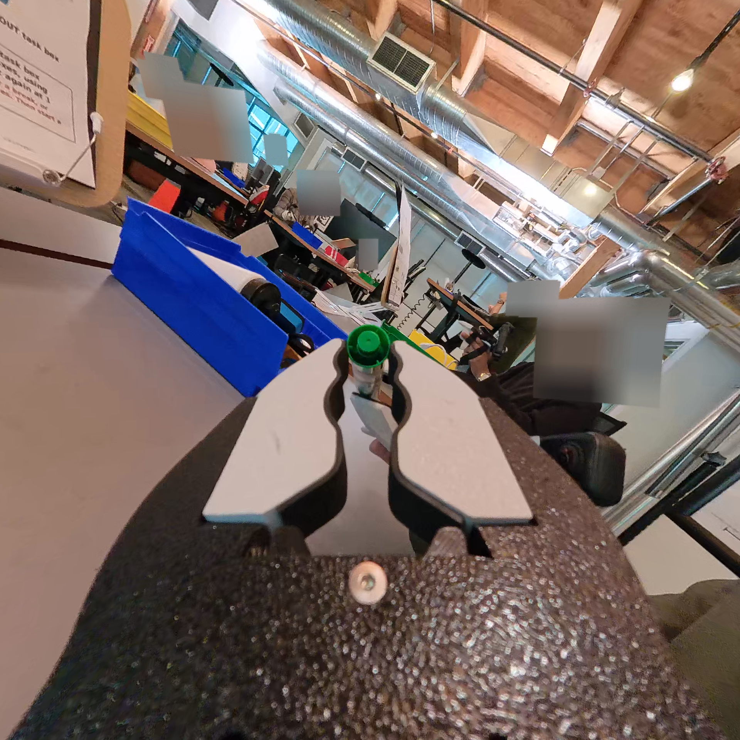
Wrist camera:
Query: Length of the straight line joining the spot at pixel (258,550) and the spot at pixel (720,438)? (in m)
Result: about 4.04 metres
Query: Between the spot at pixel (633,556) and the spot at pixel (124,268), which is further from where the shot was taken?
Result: the spot at pixel (633,556)
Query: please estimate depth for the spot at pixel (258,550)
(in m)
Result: about 0.06 metres
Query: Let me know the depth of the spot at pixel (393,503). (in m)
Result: about 0.08 metres
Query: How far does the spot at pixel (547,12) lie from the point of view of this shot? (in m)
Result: about 2.62 metres
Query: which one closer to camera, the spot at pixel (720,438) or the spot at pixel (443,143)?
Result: the spot at pixel (720,438)
